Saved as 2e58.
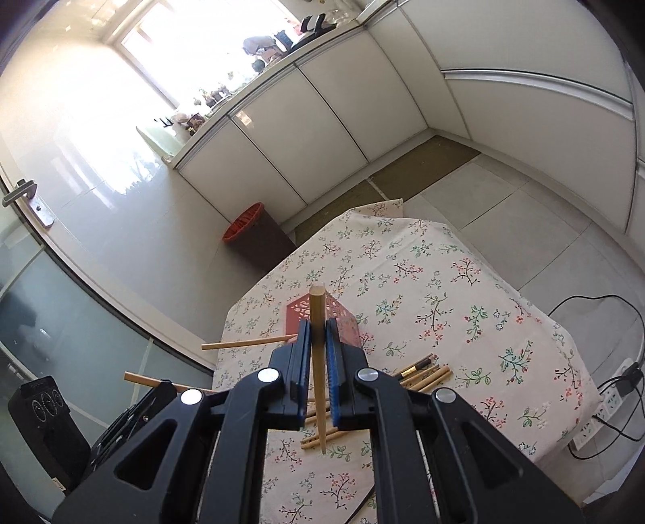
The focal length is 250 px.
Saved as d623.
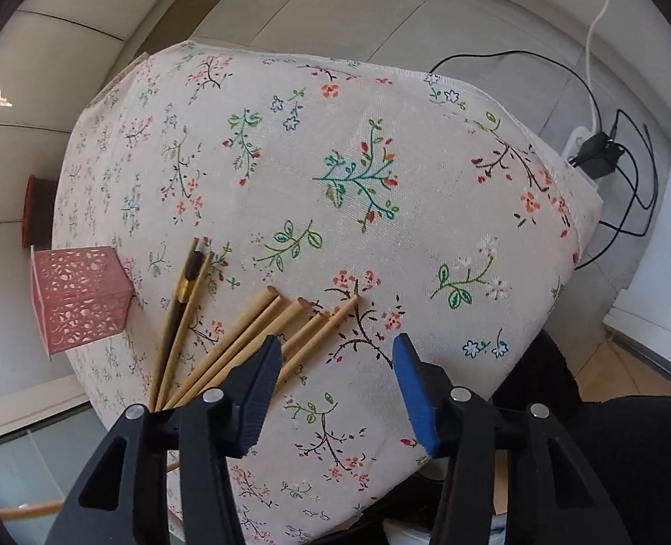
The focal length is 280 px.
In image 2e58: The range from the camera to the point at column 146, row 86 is 112.1 cm.
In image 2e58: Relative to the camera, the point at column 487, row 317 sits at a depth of 26.6 cm.
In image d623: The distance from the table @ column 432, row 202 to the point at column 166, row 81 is 26.5 cm.
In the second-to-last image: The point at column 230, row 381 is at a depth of 50.0 cm.
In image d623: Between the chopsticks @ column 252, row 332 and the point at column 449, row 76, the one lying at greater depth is the point at column 449, row 76.
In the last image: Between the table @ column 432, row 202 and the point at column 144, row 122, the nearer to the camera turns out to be the table @ column 432, row 202.
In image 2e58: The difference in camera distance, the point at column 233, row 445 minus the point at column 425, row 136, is -108.5 cm.
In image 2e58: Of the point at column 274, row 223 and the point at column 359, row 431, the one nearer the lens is the point at column 359, row 431.
